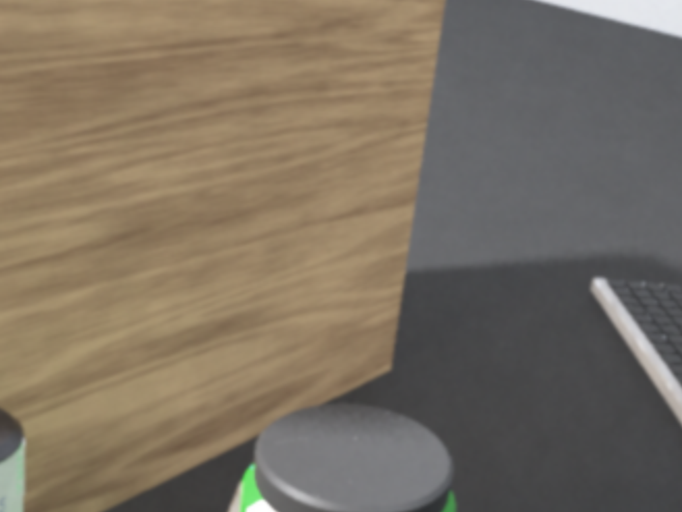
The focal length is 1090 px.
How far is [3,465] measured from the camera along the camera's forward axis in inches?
17.66

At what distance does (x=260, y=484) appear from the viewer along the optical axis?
0.424 meters

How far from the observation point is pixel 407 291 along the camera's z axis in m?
0.983

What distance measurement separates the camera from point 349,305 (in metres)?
0.765

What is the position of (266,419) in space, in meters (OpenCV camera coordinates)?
(-0.049, 0.109, 0.733)

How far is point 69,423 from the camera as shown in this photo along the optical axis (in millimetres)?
595

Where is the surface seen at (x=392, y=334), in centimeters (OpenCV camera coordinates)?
(3.9, 5.9, 82.3)

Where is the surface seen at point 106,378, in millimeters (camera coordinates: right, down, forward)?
(-126, 66, 605)

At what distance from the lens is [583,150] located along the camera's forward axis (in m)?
1.527

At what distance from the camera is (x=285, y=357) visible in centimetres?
72.6

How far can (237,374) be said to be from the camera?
0.692 metres

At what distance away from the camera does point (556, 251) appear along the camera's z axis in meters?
1.124
